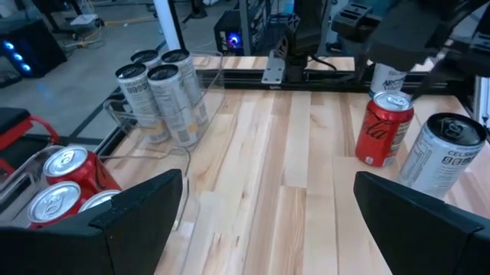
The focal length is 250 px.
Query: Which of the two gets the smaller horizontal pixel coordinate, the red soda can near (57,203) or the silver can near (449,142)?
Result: The red soda can
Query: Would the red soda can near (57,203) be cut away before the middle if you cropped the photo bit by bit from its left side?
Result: Yes
